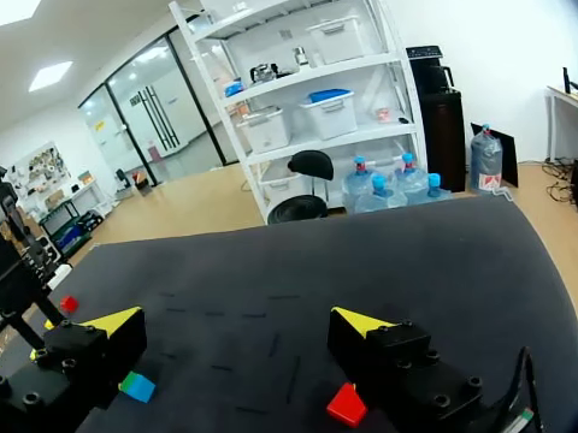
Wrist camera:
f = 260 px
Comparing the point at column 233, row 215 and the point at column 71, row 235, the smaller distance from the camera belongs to the point at column 233, row 215.
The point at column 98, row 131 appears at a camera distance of 3.59m.
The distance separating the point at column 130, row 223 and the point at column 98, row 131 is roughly 2.32m.
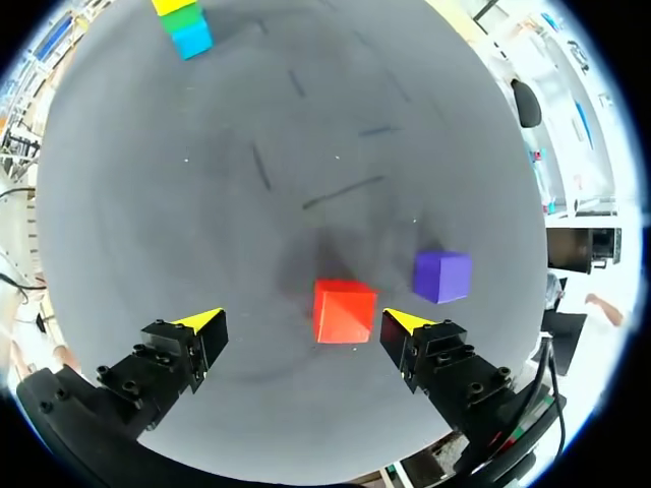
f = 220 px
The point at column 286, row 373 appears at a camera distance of 0.14m.
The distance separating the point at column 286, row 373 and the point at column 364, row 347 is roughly 0.06m.
